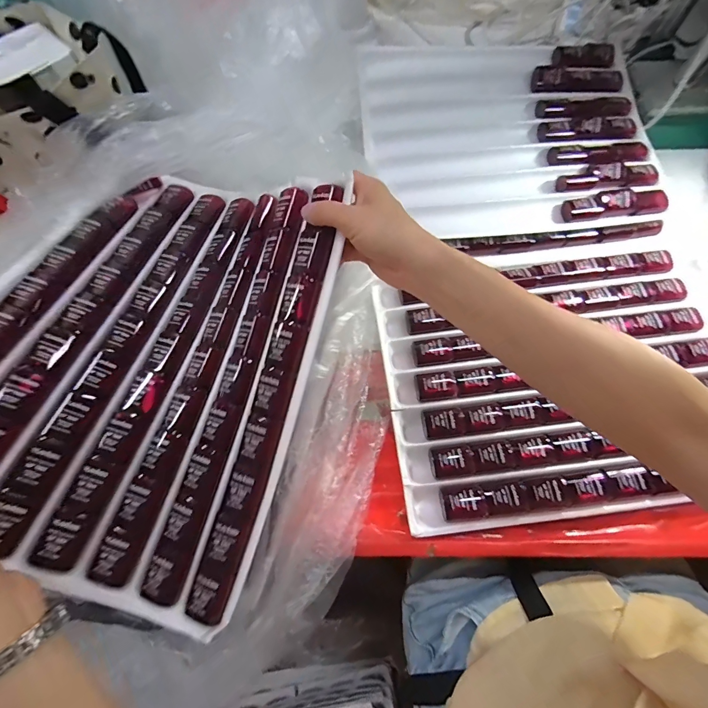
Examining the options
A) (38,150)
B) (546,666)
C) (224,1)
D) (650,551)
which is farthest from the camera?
(224,1)

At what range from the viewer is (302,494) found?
36.2cm

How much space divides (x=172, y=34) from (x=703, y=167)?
30.39 inches

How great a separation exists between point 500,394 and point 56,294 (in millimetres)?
447

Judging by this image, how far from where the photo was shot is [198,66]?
55.4 cm

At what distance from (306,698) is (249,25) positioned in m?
0.857

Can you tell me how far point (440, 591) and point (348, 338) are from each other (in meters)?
0.316

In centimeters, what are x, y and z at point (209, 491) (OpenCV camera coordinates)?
(-11.8, 11.2, 30.5)

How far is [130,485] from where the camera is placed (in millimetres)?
310

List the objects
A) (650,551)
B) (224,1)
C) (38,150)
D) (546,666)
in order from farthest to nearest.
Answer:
(224,1)
(38,150)
(650,551)
(546,666)

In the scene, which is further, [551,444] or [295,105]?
[295,105]

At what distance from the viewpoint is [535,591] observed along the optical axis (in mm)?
367

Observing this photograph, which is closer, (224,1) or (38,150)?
(38,150)

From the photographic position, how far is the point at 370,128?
1.733 feet

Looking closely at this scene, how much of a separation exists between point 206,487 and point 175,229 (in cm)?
26.3

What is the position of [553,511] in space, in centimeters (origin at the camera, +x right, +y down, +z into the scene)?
(20.2, 15.9, 37.8)

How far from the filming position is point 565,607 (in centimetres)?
35.4

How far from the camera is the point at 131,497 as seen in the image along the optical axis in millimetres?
306

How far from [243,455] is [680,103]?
2.513 ft

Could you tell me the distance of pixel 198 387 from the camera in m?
0.335

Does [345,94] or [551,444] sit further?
[345,94]

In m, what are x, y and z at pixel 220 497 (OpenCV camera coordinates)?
(-0.108, 0.116, 0.302)

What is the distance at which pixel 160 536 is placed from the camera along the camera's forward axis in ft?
0.988
